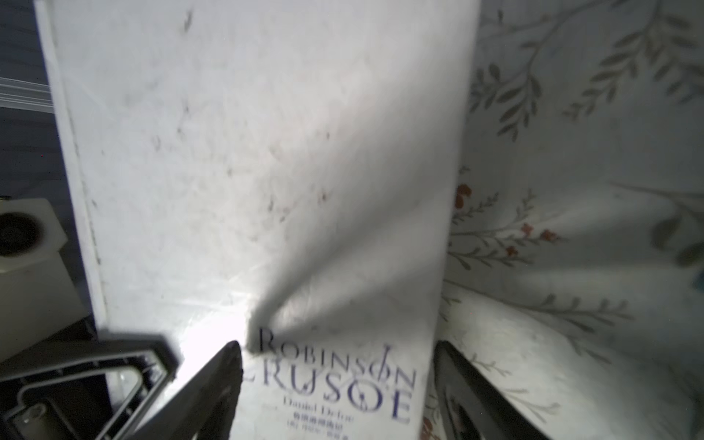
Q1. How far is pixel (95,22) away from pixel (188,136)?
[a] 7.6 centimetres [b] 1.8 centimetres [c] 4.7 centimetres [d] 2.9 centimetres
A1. c

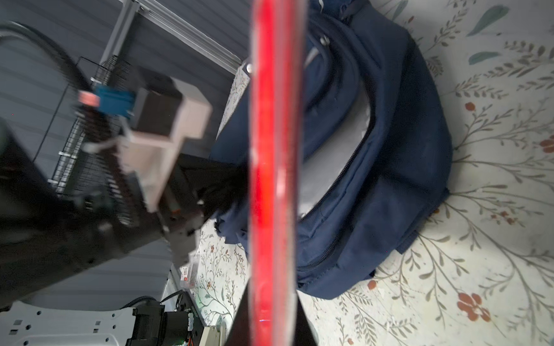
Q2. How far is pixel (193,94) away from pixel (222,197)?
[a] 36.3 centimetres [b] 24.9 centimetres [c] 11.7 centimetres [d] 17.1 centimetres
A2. c

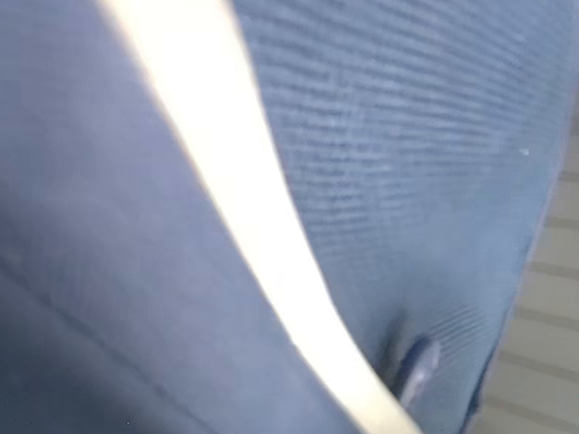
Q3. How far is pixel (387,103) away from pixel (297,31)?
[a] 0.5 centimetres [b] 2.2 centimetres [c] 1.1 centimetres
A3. b

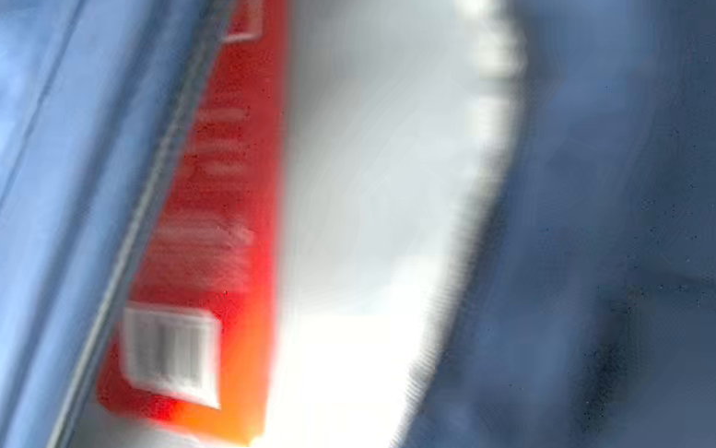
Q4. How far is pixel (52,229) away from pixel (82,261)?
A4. 0.8 centimetres

